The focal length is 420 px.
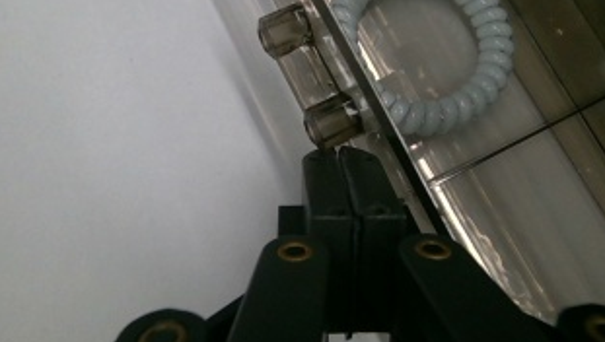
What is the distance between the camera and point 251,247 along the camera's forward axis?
0.359 feet

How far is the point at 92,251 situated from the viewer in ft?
0.346

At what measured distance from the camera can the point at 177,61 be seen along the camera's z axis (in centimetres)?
11.6

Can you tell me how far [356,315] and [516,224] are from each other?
0.174ft

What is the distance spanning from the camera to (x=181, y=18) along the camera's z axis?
11.8cm

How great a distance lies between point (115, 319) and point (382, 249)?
7.0 cm

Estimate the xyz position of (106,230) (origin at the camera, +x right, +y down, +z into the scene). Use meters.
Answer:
(-0.050, 0.015, 0.107)

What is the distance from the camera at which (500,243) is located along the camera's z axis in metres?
0.103

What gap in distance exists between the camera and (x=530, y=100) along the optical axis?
0.409ft

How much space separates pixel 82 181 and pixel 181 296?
39 millimetres

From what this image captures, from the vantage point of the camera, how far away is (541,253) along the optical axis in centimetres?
10.4

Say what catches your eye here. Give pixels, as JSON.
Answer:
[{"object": "hair tie", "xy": [432, 43]}]

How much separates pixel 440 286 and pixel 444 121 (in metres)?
0.052

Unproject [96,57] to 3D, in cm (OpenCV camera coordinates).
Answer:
(-5.6, -3.1, 11.3)

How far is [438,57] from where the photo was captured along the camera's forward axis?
0.118 meters
